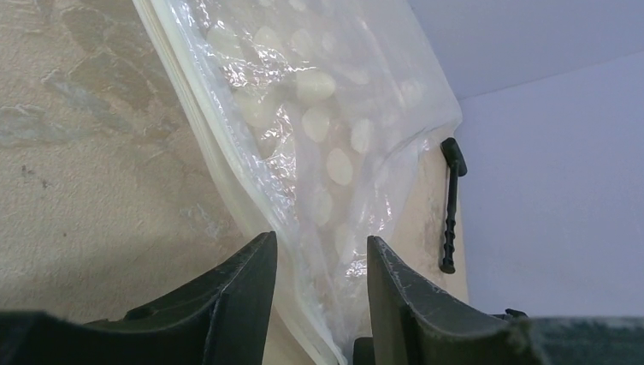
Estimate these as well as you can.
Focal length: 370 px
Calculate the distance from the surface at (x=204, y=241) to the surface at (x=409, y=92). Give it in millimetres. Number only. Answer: 351
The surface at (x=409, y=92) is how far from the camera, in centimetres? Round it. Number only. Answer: 45
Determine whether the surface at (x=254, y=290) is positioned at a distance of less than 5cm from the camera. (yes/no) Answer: No
